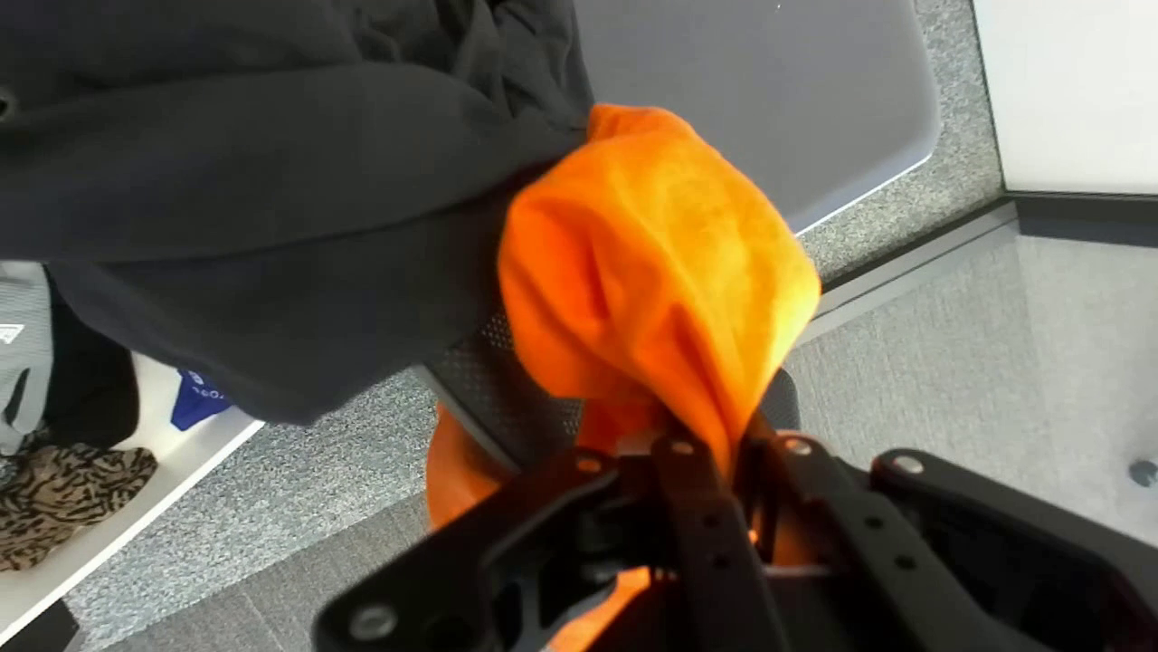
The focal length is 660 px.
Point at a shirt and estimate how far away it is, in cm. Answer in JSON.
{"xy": [660, 254], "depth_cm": 13.8}
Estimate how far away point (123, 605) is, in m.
1.264
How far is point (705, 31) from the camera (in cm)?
60.1
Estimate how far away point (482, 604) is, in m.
0.090
